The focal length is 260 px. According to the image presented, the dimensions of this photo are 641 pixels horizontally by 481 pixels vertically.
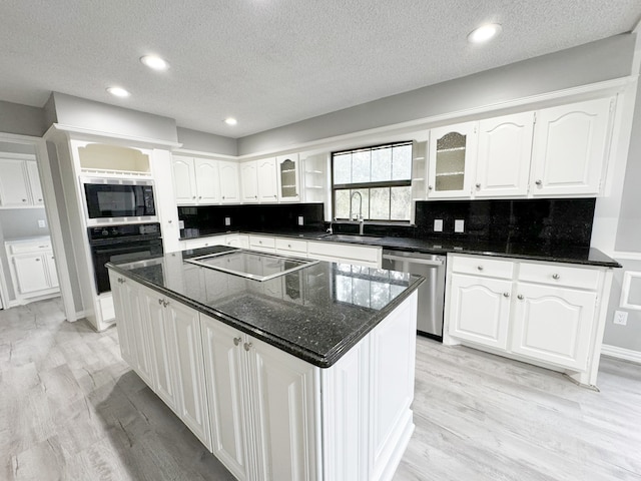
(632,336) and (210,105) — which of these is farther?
(210,105)

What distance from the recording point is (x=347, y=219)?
365 centimetres

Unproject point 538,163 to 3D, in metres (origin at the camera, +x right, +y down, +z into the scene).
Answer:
(1.72, -0.61, 2.08)

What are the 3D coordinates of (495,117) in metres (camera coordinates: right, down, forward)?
(1.48, -1.04, 2.24)

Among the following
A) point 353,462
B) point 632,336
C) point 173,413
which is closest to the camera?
point 353,462

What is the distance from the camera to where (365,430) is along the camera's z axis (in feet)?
3.48

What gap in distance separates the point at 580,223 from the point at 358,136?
2.21 meters

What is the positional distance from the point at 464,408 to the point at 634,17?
274 cm

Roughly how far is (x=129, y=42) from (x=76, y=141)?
1484mm

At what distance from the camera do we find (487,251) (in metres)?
2.19

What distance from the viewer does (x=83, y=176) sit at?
2697 mm

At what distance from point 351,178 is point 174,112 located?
2335mm

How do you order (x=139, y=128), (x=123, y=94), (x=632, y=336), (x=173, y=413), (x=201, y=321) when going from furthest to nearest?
(x=139, y=128) > (x=123, y=94) > (x=632, y=336) > (x=173, y=413) > (x=201, y=321)

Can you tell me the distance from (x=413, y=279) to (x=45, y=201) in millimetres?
3987

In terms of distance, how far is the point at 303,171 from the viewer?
366cm

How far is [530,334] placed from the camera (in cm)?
205

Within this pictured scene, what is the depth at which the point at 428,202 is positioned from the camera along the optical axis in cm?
287

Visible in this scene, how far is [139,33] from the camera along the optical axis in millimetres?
1729

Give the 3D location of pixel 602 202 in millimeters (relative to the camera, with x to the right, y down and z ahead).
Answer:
(2288, -305, 2137)

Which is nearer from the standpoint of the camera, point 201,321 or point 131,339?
point 201,321

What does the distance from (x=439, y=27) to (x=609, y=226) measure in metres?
2.07

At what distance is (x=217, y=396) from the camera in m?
1.22
